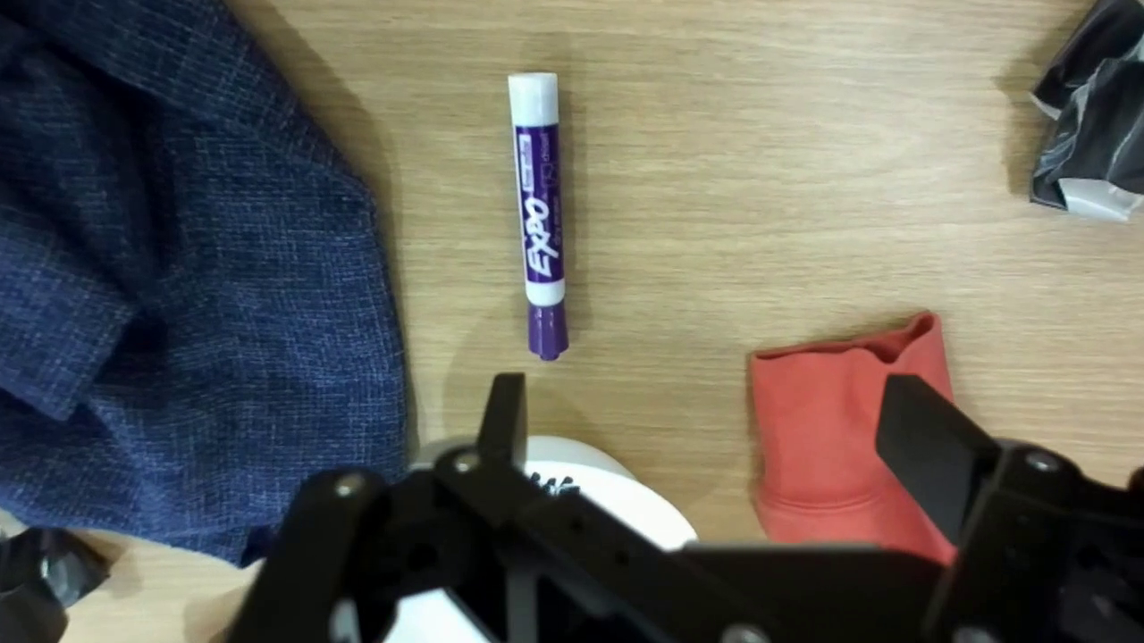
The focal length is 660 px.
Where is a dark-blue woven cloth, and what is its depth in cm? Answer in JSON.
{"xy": [251, 268], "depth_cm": 27.9}
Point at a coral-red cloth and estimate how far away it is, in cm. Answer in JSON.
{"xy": [836, 428], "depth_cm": 30.8}
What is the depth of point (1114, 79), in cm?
24.5
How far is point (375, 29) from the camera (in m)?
0.246
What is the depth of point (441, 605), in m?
0.322
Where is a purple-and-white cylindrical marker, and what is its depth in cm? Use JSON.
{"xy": [540, 214], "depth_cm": 26.0}
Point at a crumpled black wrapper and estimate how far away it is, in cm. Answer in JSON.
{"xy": [1095, 129], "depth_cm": 25.1}
